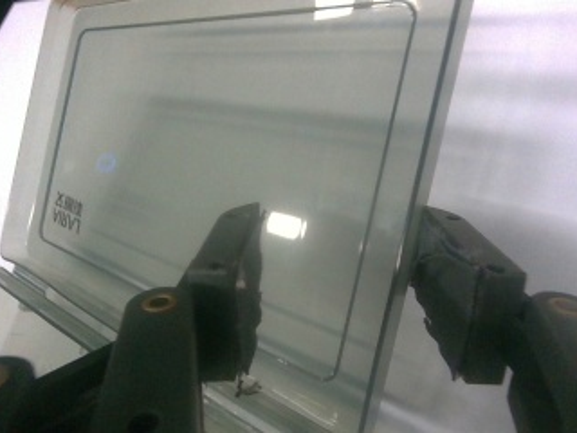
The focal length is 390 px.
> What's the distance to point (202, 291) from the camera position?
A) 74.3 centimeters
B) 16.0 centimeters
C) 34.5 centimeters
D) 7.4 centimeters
D)
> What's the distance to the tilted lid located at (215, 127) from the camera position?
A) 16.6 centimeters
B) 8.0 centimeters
A)
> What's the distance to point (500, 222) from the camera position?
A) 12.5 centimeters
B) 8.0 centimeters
A)
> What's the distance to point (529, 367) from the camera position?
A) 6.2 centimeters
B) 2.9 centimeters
A)
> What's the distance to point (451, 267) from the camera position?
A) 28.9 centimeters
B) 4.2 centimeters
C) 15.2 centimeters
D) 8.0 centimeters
D)
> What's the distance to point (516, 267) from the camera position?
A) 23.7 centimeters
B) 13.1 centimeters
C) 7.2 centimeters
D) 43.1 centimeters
C)
